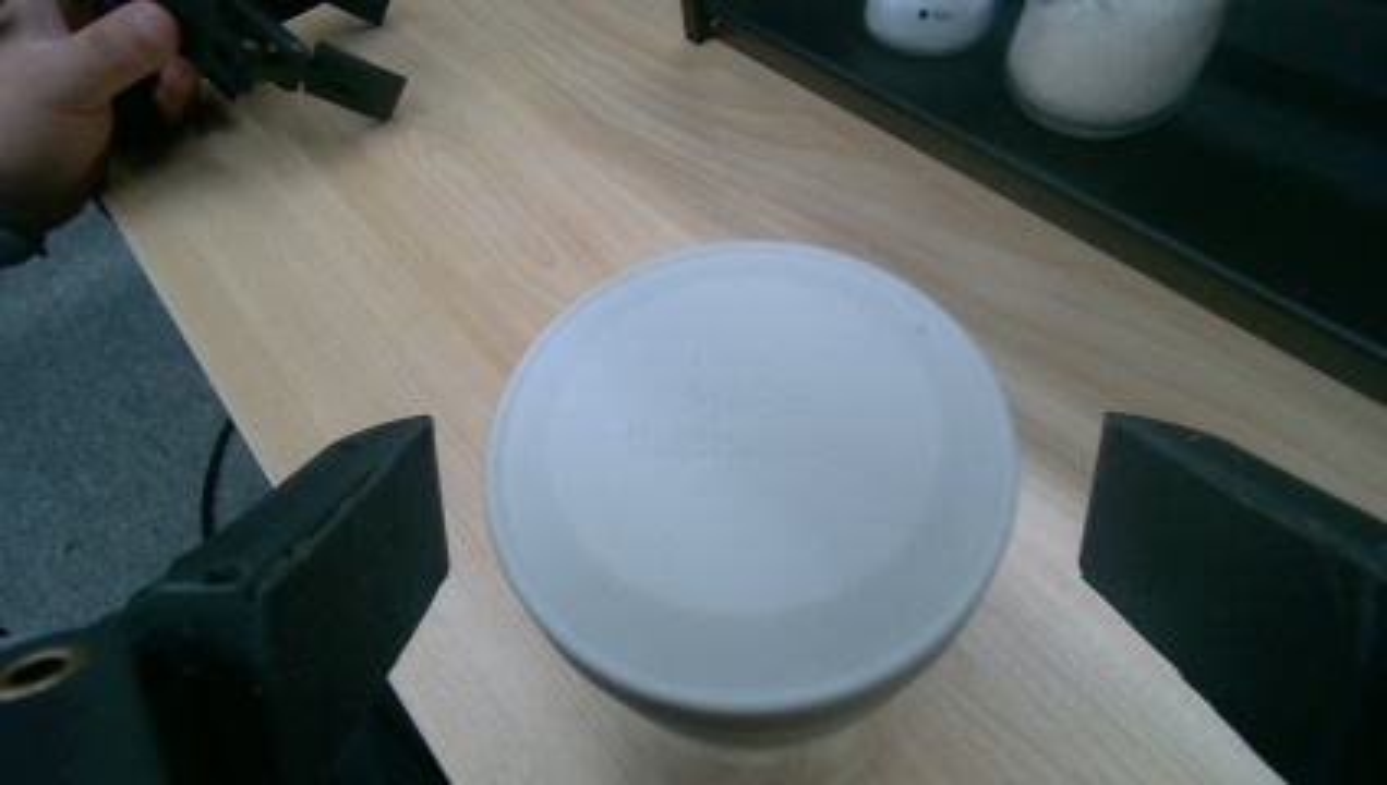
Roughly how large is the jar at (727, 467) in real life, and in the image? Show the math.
Actual size ≈ 5.5 cm
Edges: (537, 341), (962, 624)
Size in the image = √((962 - 537)² + (624 - 341)²) = 511 px
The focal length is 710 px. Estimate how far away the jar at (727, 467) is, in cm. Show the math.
Distance = focal length × actual size / size in the image = 710 × 5.5 / 511 = 7.6 cm
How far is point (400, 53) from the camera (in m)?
0.370
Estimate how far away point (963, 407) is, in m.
0.073
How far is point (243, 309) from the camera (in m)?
0.279
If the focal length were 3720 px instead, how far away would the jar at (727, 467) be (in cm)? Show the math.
Distance = focal length × actual size / size in the image = 3720 × 5.5 / 511 = 40.0 cm
